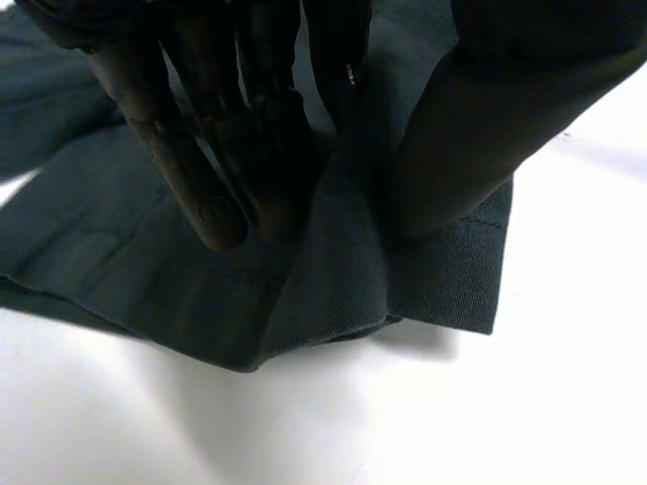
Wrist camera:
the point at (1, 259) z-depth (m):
0.219
